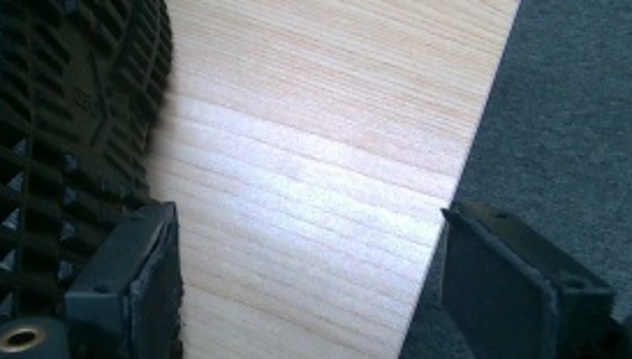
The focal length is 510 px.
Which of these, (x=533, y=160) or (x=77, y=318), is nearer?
(x=77, y=318)

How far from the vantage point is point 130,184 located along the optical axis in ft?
0.524

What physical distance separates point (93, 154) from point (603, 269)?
0.866m

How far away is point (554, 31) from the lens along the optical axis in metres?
1.058

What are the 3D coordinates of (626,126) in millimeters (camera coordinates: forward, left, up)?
(948, -547, 93)

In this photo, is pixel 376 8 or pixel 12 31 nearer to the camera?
pixel 12 31

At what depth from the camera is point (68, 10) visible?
0.149 meters

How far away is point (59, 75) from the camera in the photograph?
13.8cm

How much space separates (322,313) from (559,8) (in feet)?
3.647

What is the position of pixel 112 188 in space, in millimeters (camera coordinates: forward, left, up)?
(145, 61, -3)

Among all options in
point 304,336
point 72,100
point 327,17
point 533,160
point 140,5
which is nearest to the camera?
point 72,100

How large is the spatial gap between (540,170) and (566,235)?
0.122 metres

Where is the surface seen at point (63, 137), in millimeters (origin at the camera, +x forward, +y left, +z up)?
(131, 68, 11)

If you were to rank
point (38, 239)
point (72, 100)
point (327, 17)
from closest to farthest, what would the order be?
point (38, 239) → point (72, 100) → point (327, 17)

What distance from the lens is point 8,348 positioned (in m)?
0.059

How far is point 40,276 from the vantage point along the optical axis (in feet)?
0.349

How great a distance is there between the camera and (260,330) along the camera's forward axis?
16.7 cm

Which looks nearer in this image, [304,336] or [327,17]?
[304,336]

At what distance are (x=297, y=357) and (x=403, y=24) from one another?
0.151m

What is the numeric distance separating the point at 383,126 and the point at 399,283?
6.5cm

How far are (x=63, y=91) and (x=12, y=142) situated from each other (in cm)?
3.2

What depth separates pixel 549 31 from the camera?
1.059 meters

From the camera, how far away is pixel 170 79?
0.219 meters
